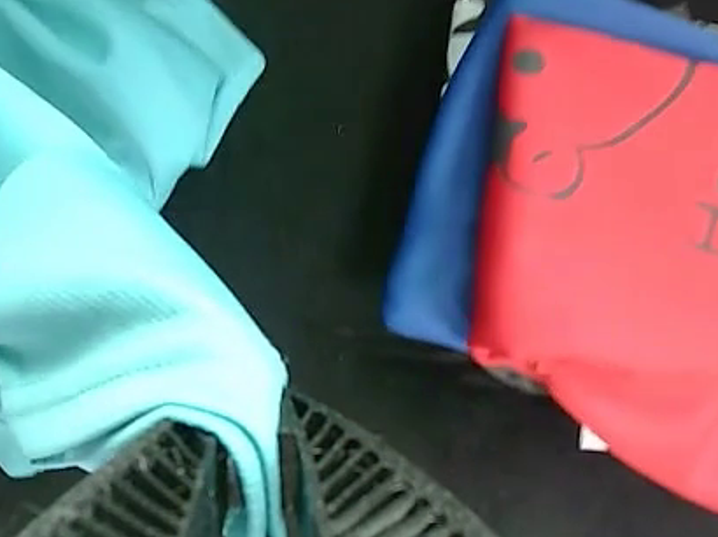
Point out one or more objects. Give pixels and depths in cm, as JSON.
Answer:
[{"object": "folded blue shirt", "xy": [443, 221], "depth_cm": 27.8}, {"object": "cloth", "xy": [76, 308], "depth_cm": 13.1}]

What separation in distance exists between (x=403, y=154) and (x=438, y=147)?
0.125ft

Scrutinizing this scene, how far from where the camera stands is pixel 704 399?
25.7cm

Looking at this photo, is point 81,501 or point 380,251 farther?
point 380,251

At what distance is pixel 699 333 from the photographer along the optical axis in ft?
0.851

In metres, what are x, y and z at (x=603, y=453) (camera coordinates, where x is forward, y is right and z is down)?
(0.321, 0.098, 0.075)

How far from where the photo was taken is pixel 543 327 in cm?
25.0

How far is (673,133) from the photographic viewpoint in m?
0.269

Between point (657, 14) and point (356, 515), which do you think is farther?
point (657, 14)

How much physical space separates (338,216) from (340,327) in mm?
44

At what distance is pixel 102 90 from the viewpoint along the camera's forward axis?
248 mm

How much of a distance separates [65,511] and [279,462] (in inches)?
1.37

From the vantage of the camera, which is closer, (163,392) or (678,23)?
(163,392)

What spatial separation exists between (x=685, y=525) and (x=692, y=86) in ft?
0.569

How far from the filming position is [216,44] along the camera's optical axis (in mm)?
291

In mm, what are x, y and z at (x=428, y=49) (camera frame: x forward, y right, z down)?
(326, 28, -89)

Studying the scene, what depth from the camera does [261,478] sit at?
12.2 centimetres

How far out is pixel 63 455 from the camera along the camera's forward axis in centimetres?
13.1
